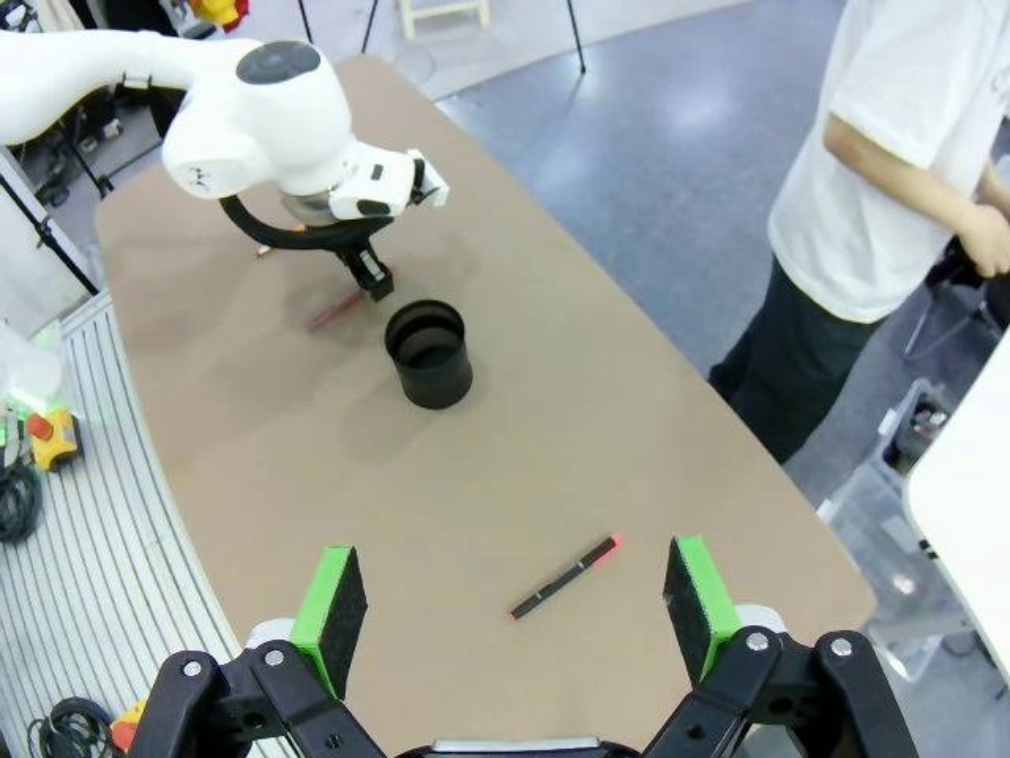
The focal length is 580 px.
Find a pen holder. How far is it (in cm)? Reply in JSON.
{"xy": [426, 332], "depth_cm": 60.8}
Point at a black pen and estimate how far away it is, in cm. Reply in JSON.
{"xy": [611, 544], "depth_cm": 56.2}
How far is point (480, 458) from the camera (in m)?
0.61
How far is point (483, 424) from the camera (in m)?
0.63
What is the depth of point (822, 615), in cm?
52.5
